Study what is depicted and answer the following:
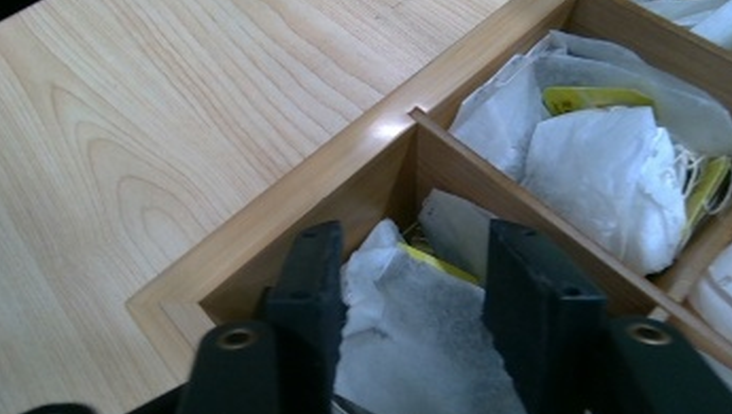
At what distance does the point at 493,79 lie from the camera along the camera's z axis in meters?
0.124

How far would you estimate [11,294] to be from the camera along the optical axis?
0.184 m

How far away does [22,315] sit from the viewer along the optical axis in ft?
0.587

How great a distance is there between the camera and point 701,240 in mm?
99

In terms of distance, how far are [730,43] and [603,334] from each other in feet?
0.419

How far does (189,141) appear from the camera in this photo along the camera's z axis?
0.213 meters

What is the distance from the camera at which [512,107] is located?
135 millimetres

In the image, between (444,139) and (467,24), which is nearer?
(444,139)

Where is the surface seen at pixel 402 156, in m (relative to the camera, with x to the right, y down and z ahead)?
(0.009, -0.013, 0.119)

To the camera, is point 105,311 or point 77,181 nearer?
point 105,311

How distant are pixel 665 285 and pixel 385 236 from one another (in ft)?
0.222

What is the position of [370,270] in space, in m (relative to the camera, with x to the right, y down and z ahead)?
(0.001, 0.016, 0.118)

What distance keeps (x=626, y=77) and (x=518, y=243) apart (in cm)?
6.9

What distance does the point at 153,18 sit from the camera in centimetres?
25.6

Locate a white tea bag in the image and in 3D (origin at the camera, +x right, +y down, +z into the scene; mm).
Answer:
(410, 325), at (11, 28, 109)

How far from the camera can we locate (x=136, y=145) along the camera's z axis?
0.704 ft

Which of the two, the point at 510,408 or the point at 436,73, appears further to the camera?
the point at 436,73
